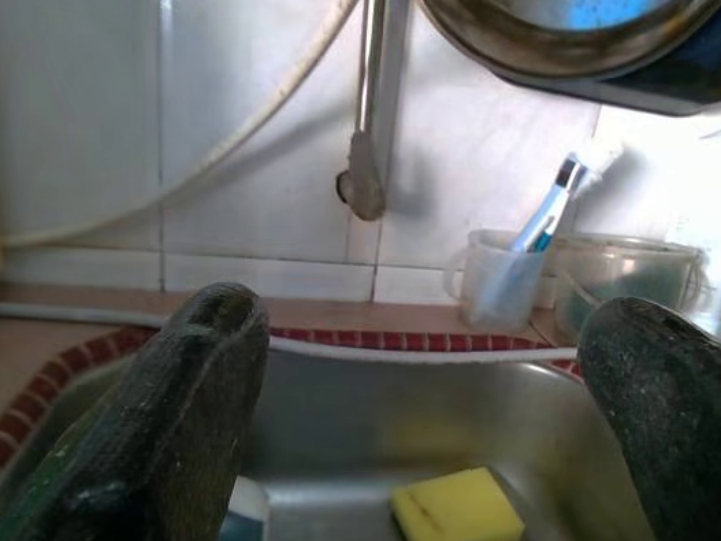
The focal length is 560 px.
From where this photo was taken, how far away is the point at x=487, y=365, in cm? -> 45.7
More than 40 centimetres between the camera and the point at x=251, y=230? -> yes
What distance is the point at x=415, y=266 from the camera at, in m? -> 0.520
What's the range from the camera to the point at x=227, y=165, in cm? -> 46.5
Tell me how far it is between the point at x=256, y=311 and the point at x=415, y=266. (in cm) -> 42.8
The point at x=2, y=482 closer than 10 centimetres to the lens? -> no
